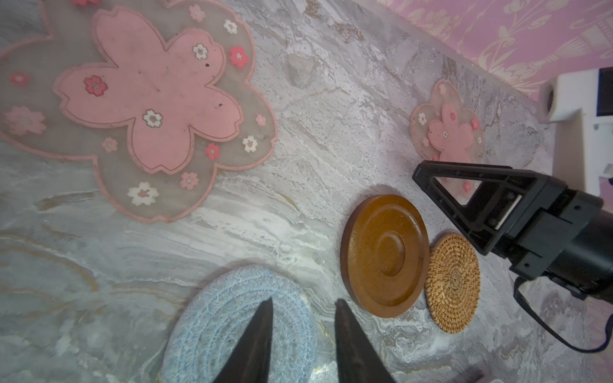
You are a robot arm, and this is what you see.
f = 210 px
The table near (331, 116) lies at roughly 20.4 cm from the camera.
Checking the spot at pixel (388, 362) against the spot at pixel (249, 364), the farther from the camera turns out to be the spot at pixel (388, 362).
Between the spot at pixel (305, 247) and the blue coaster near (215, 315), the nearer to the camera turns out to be the blue coaster near (215, 315).
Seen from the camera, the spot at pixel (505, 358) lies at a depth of 30.5 cm.
